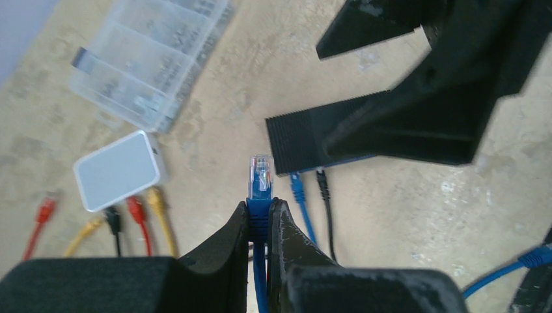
The spot at <108, 214> has a depth from the camera of 34.1 cm.
The spot at <108, 214> and the spot at <250, 233> are 31.9 cm apart.
The camera is separated from the spot at <38, 41> by 41.3 cm.
Between the spot at <248, 173> and the spot at <250, 233>, the one more in the foreground is the spot at <250, 233>.
The spot at <27, 116> lies at roughly 39.7 cm from the camera.
The 3D distance between the spot at <248, 173> and the spot at <27, 116> comes to 34.1 cm.
